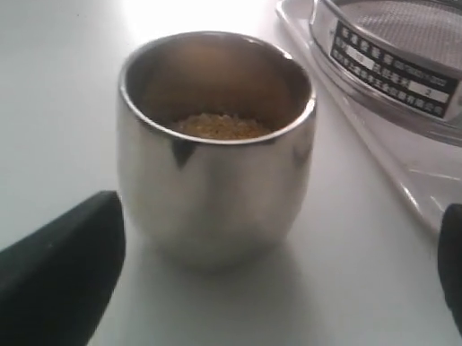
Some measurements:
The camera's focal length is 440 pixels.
<question>How far left/right, up/down and in/out from the fingertips is the riveted label plate seen at <395, 68>?
A) 6.2 cm to the left / 0.9 cm up / 13.4 cm forward
B) 6.2 cm to the right / 0.9 cm up / 13.4 cm forward</question>
<answer>B</answer>
